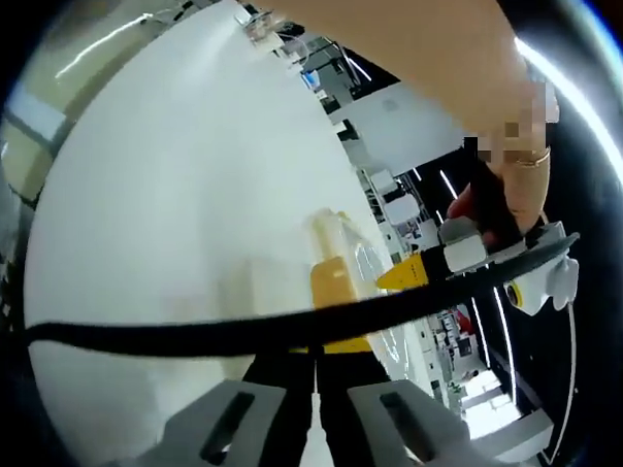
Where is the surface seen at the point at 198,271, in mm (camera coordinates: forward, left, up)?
(109, 63, -21)

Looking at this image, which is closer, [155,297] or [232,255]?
[155,297]

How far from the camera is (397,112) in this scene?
2692 mm

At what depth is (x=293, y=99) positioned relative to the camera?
584 mm

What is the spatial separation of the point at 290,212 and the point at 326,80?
4.667m

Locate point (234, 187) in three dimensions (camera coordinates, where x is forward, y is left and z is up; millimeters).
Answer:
(171, 64, 39)

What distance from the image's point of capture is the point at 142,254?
81mm

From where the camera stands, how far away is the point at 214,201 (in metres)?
0.142

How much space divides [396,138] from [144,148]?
317.1cm

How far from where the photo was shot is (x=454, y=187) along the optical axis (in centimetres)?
368.7

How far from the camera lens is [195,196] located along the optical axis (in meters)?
0.128

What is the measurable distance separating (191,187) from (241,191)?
5.5 cm

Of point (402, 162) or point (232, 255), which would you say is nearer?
point (232, 255)

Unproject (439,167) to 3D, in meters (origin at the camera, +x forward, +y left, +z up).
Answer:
(3.990, -2.787, 1.448)

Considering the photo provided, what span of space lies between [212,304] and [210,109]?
7.24 inches

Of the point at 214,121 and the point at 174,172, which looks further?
the point at 214,121

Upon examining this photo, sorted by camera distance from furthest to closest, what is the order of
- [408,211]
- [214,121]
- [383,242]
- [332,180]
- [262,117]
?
[408,211] > [383,242] > [332,180] > [262,117] > [214,121]

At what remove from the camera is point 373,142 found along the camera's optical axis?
2.789m

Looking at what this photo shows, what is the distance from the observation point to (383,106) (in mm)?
2820

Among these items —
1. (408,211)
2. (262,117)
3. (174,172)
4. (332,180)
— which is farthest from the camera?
(408,211)

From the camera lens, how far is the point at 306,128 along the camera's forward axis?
55.0 cm

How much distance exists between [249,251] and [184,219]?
0.184ft

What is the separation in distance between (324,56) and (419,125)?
3488mm
